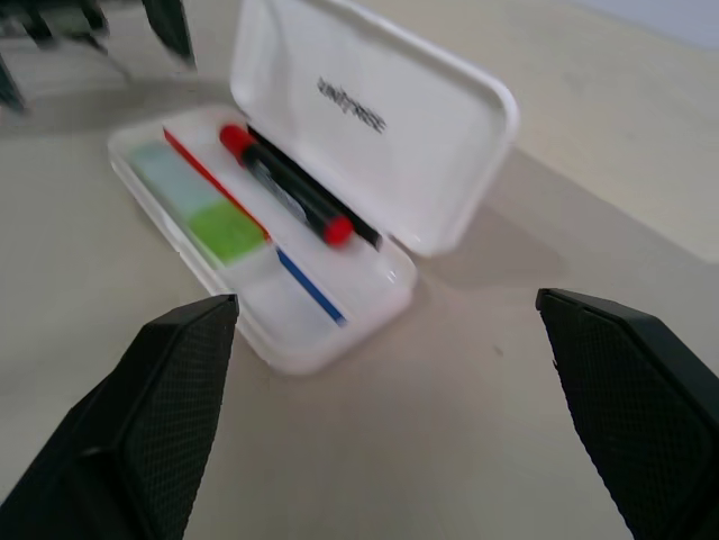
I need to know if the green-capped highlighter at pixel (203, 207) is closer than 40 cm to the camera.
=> Yes
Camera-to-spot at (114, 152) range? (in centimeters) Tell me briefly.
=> Estimated at 28.3 cm.
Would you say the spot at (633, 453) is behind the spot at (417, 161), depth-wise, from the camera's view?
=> No
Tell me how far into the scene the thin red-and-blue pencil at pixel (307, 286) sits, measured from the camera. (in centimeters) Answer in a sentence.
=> It's about 23.8 cm away.
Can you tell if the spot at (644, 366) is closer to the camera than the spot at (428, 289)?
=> Yes
